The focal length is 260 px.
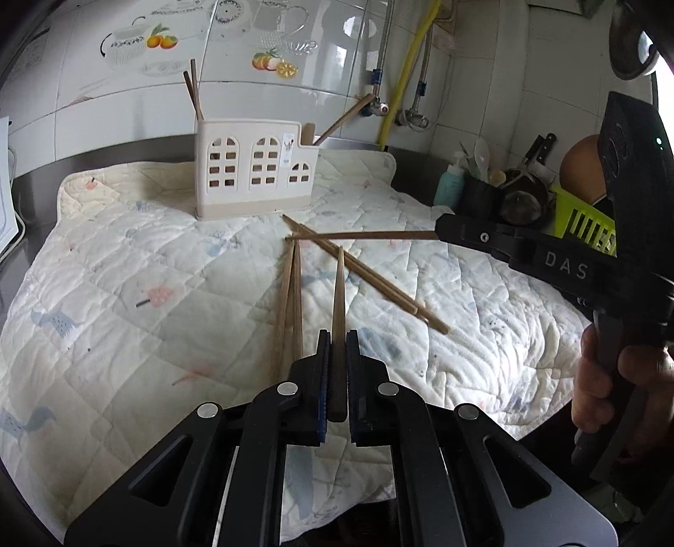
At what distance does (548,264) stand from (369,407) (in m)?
0.079

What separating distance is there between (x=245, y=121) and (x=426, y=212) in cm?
39.4

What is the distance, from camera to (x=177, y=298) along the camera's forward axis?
19.4cm

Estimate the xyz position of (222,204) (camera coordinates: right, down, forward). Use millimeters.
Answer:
(-166, -97, 333)

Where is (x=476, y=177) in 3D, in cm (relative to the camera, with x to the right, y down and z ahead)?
(33.6, -23.3, 54.6)

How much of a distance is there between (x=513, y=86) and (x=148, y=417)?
1.026m

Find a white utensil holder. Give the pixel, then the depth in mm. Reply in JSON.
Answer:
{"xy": [255, 168], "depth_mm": 331}

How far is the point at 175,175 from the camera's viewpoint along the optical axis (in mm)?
381

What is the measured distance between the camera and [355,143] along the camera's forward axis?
1.849 feet

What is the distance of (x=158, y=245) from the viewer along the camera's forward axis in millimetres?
255

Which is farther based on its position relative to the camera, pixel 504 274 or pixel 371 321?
pixel 504 274

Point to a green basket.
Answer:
[586, 223]

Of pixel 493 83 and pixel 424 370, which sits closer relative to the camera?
pixel 424 370

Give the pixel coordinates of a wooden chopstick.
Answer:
(338,295)

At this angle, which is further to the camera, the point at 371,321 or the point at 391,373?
the point at 371,321

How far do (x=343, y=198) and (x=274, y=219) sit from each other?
189mm

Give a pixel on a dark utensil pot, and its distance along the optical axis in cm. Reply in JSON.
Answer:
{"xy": [482, 198], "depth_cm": 53.2}

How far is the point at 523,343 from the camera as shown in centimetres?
22.9

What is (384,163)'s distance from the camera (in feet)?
2.029

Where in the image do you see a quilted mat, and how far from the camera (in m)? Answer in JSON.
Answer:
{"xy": [127, 274], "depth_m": 0.201}

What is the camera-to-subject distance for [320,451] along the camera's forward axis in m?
0.119

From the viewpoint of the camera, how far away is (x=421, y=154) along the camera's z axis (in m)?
0.682
